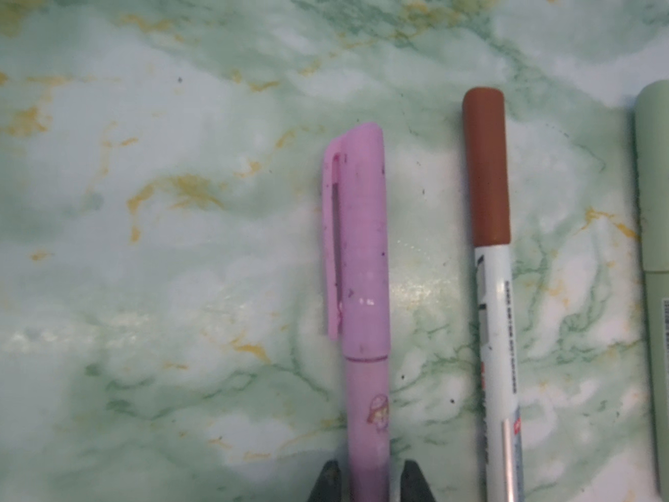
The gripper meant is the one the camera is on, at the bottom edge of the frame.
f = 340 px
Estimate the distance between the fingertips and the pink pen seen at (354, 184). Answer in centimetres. 7.4
